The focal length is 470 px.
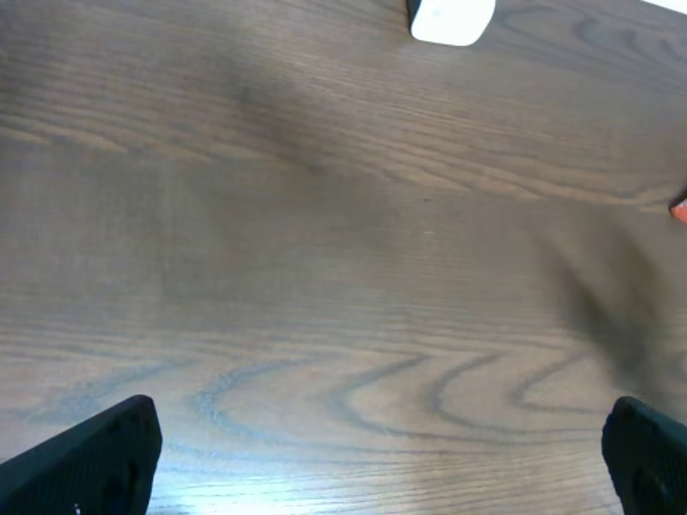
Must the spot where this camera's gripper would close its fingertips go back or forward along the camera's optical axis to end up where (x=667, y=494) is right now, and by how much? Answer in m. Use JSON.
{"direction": "back", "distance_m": 0.022}

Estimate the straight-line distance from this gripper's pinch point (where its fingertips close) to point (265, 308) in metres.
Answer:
0.344

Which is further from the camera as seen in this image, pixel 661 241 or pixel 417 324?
pixel 661 241

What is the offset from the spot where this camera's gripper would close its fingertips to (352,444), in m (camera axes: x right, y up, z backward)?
(0.002, -0.136, -0.327)

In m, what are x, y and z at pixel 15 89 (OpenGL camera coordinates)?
(-0.282, 0.145, -0.423)

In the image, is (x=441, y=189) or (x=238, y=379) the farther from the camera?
(x=441, y=189)

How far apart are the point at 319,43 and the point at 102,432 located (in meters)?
0.502

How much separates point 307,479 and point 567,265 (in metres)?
0.366

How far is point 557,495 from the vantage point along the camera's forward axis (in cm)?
45.8

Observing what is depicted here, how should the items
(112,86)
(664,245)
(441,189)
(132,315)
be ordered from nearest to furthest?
1. (132,315)
2. (112,86)
3. (441,189)
4. (664,245)

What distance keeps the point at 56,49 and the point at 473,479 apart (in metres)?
0.558

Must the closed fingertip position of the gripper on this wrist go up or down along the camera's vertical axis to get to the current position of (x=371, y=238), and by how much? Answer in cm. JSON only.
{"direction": "up", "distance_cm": 5.3}

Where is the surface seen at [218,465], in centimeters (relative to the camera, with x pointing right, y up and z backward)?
(-10.3, -17.2, -39.3)

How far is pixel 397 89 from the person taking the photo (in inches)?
20.48

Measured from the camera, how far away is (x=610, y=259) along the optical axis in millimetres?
542

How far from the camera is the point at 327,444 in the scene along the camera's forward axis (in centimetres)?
41.7

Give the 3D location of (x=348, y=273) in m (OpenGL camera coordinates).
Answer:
(0.006, -0.016, -0.457)

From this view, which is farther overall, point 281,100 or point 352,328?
point 281,100

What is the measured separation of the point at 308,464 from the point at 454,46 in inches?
19.31

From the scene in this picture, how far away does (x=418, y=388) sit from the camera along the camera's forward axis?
1.470ft

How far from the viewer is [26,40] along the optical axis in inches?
17.12

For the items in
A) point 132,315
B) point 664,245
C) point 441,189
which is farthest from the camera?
point 664,245

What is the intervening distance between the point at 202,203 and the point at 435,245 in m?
0.235

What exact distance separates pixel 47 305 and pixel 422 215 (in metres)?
0.347

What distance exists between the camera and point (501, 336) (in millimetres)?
482

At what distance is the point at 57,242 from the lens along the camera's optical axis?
403mm

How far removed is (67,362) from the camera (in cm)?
38.4
